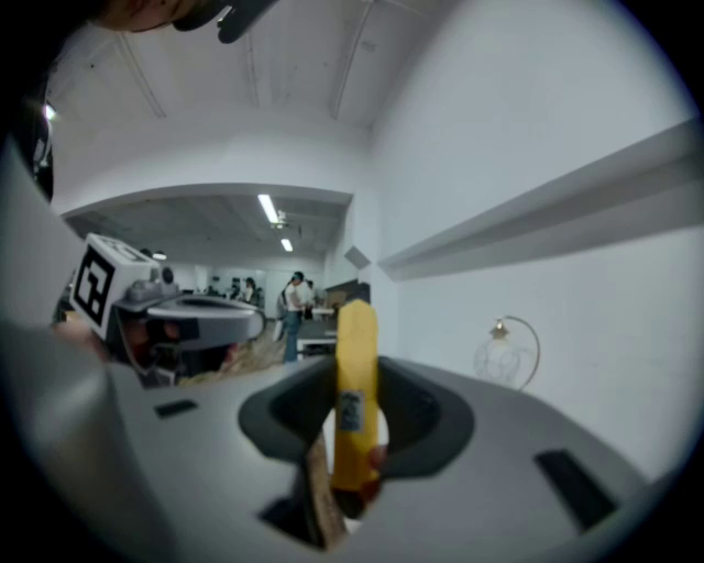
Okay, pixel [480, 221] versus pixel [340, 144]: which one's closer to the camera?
pixel [480, 221]
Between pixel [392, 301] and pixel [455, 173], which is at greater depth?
pixel [392, 301]
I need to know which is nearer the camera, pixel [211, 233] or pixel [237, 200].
pixel [237, 200]
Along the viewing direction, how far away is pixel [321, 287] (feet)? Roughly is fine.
21 ft
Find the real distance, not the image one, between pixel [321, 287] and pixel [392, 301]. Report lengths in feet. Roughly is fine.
18 ft
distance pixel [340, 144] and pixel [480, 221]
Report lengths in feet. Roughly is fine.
6 ft
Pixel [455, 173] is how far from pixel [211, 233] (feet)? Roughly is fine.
23 ft
